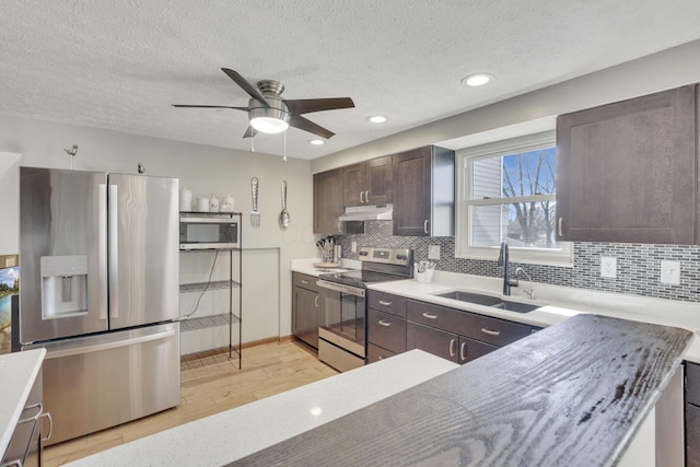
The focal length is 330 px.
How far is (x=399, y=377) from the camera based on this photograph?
3.67 ft

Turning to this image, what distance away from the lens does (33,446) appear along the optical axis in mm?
1259

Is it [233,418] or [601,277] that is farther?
[601,277]

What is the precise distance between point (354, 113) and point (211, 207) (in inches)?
71.5

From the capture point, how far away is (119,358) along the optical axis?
235 cm

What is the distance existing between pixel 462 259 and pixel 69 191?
296cm

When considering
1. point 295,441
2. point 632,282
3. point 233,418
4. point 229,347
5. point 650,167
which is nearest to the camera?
point 295,441

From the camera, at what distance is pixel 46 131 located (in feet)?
8.83

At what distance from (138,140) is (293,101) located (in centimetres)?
212

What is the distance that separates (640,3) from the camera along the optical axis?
128 cm

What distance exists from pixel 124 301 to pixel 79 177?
0.89 m

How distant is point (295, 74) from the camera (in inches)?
73.8

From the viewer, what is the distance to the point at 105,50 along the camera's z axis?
5.35 feet

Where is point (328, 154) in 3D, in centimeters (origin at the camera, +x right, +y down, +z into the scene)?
(-25, -94, 397)

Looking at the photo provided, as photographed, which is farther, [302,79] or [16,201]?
[16,201]

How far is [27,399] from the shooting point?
117cm

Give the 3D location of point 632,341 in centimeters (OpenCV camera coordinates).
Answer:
(79, 30, 93)

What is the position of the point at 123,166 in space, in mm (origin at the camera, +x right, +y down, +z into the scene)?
(-2088, -614, 3059)

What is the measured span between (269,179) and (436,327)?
260 centimetres

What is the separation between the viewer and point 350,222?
158 inches

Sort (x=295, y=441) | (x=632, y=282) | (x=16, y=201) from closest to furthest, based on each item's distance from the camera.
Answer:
(x=295, y=441) → (x=632, y=282) → (x=16, y=201)

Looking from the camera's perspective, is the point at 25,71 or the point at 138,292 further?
the point at 138,292

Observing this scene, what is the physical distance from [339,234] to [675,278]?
309cm
